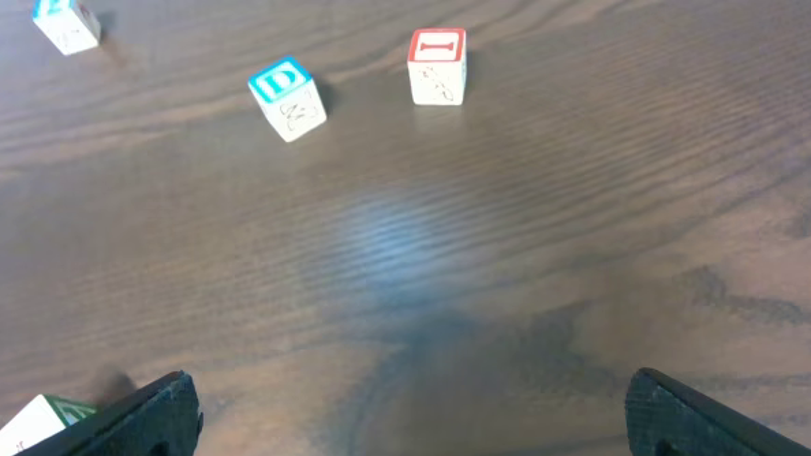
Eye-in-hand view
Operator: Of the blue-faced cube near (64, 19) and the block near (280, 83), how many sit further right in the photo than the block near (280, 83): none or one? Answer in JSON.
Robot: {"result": "none"}
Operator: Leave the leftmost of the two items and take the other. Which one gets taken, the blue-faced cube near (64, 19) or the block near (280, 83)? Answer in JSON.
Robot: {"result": "the block"}
